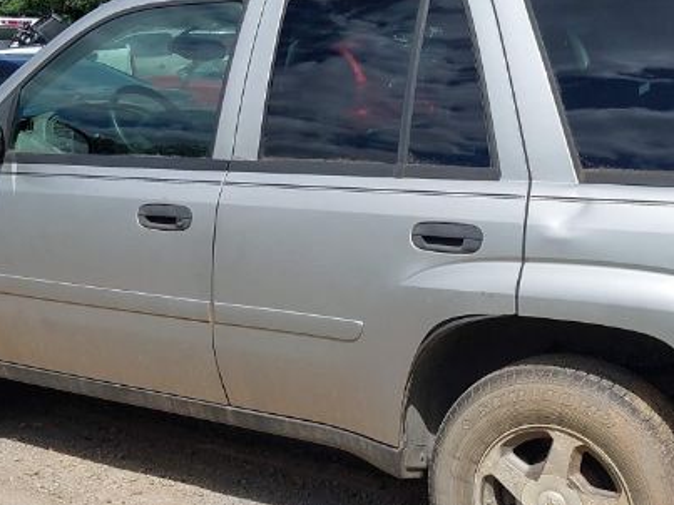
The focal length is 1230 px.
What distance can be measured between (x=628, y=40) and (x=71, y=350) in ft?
7.72

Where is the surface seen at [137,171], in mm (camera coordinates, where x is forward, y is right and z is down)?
(4433, -706, -289)

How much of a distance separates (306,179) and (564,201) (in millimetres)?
908

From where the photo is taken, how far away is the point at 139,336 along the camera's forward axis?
443 centimetres

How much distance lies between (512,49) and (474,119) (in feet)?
0.79

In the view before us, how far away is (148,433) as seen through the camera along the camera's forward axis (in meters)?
5.55

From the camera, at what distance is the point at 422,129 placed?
386 cm

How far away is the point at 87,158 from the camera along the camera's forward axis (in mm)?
4589

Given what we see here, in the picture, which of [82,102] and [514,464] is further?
[82,102]

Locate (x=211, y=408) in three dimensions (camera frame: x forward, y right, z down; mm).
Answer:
(4384, -442, 553)

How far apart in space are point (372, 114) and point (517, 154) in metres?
0.57

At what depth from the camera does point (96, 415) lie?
19.1ft

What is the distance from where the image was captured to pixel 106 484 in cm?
496

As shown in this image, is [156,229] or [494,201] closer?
[494,201]

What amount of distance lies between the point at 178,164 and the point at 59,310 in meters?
0.75

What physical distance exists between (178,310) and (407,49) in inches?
47.2

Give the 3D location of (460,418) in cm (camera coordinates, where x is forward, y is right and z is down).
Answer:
(373, 38, 51)

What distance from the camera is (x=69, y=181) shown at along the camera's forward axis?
458cm

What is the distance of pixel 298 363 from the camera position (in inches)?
159

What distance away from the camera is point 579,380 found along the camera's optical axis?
3.52m
